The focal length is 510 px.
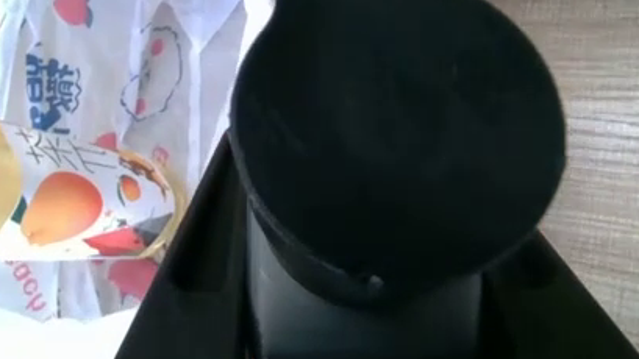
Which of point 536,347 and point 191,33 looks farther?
point 191,33

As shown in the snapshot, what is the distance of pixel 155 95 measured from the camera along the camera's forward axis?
14.35 inches

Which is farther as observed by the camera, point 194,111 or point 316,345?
point 194,111

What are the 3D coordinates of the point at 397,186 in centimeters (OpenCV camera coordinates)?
(0.8, 0.1, 5.3)

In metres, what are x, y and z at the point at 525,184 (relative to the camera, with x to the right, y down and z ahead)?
(0.021, 0.000, 0.053)

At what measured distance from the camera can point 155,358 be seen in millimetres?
72

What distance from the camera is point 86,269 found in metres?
0.355

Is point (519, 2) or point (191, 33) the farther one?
point (191, 33)

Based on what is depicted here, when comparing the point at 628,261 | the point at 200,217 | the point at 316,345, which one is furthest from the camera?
the point at 628,261

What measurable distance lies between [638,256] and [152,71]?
0.319 metres

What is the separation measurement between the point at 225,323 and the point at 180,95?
0.302 metres

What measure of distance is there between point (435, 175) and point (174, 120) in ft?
1.067

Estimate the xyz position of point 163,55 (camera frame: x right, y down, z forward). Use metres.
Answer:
(-0.115, -0.092, 0.366)

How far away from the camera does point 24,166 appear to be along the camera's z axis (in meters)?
0.235

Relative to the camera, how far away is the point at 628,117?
23.6 centimetres

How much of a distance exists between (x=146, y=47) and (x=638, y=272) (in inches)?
13.06

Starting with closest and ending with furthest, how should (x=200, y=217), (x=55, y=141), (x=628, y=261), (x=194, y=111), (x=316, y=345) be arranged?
(x=316, y=345)
(x=200, y=217)
(x=628, y=261)
(x=55, y=141)
(x=194, y=111)

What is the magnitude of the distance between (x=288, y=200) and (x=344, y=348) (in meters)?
0.031

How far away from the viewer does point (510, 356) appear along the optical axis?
77 mm

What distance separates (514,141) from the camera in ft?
0.177

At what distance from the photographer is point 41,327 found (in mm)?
282

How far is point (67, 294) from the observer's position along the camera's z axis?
0.350 meters

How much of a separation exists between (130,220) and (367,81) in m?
0.271
